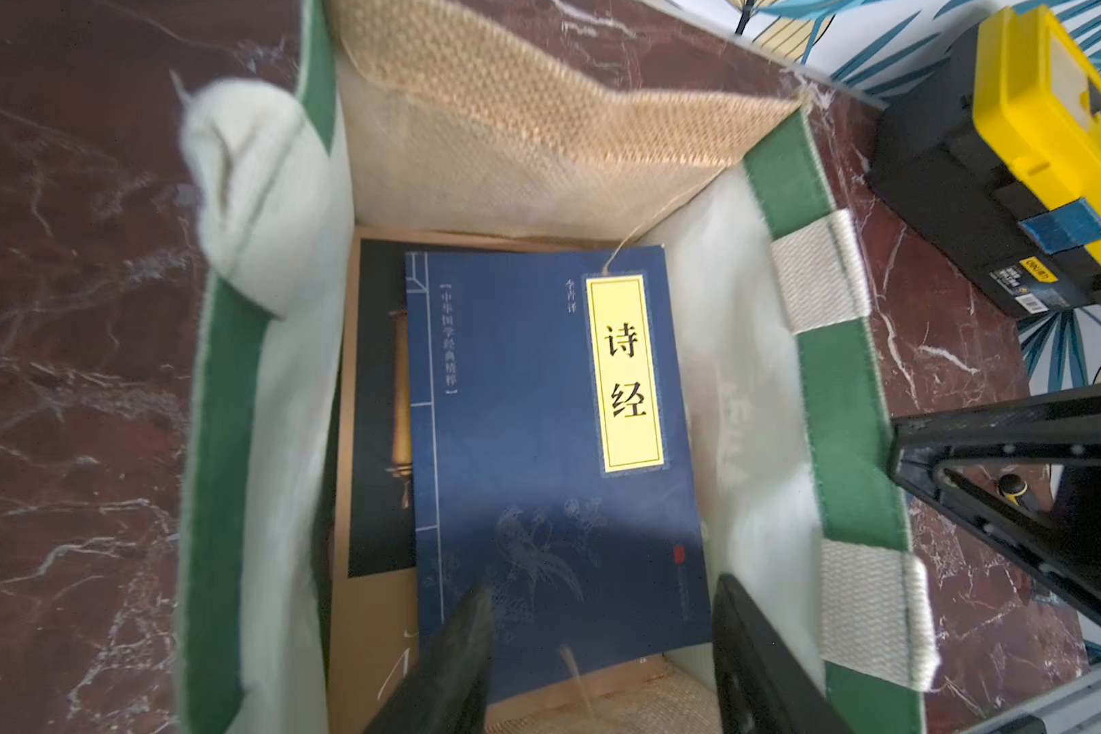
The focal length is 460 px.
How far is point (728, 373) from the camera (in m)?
0.21
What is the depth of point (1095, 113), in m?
0.49
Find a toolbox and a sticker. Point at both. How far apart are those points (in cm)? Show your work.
Toolbox: at (1013, 149), depth ~ 46.8 cm
Sticker: at (614, 293), depth ~ 23.7 cm
Gap across the image ~ 44.6 cm
Depth gap = 46.8 - 23.7 = 23.1 cm
Distance = sqrt(gap across the image**2 + depth gap**2) = sqrt(44.6**2 + 23.1**2) = 50.2 cm
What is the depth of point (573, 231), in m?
0.23
